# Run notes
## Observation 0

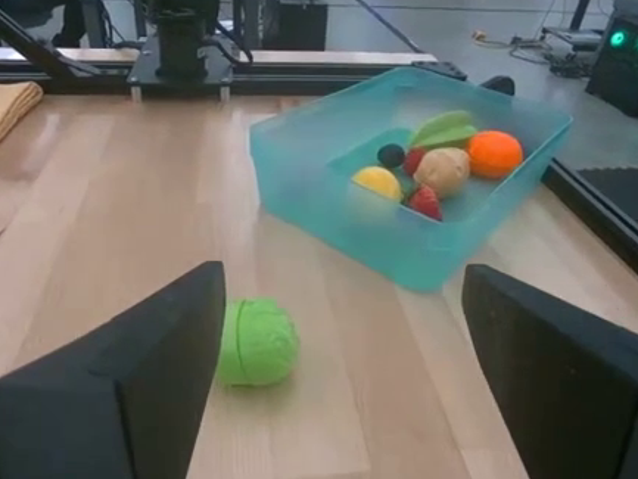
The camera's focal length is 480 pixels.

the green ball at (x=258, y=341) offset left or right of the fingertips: Left 3.2 cm.
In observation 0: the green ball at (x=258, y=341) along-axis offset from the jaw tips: 11.7 cm.
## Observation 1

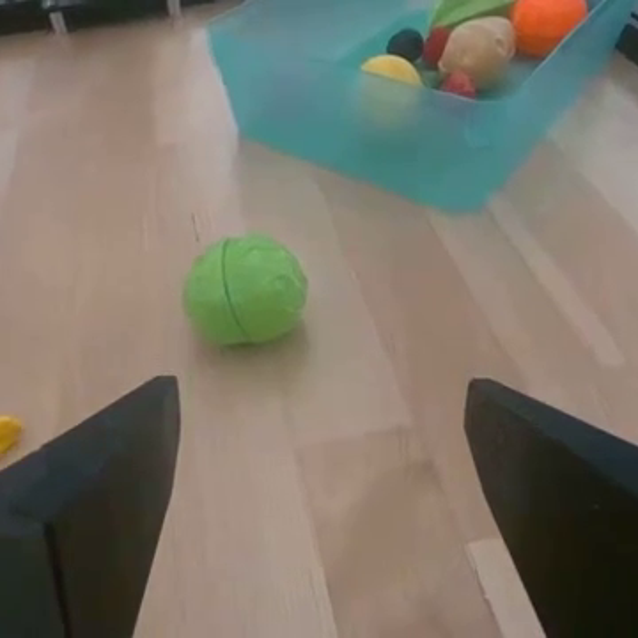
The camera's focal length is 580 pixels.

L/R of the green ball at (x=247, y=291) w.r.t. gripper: Left.
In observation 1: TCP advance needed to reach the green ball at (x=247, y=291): 12.8 cm.
